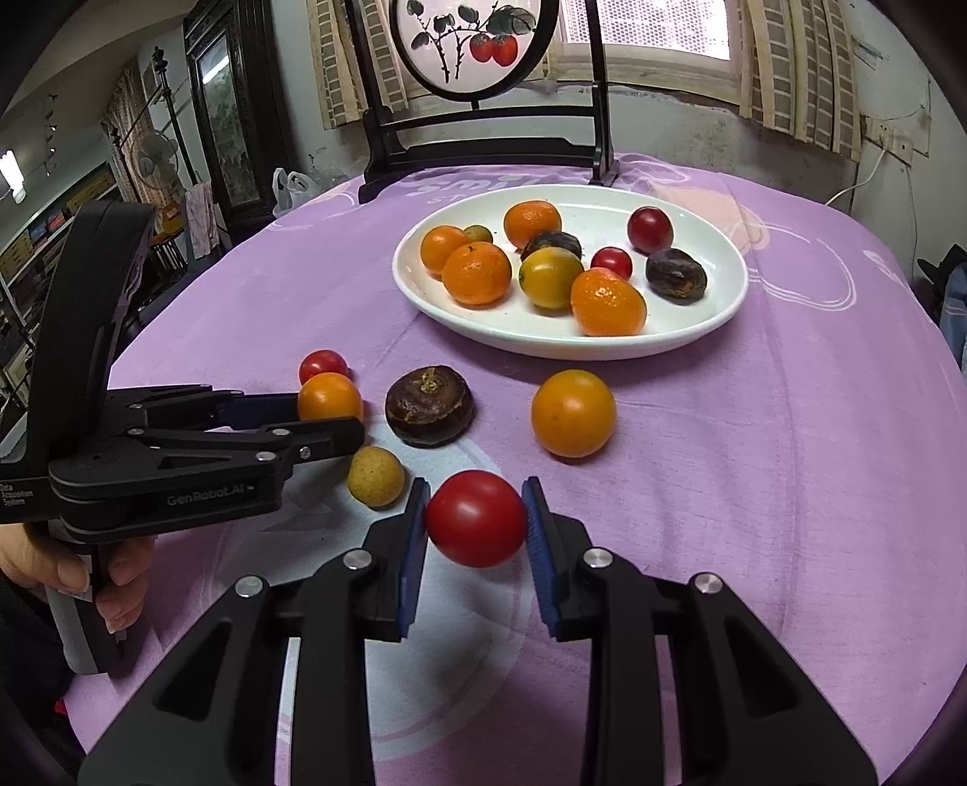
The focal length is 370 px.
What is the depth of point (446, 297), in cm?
24.4
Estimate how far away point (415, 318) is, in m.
0.245
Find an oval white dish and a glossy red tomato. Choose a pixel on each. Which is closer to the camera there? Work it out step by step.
Oval white dish: pixel (711, 323), depth ≈ 15.6 cm
Glossy red tomato: pixel (476, 517), depth ≈ 10.0 cm
Depths: 10.0 < 15.6
Answer: glossy red tomato
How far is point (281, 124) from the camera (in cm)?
108.2
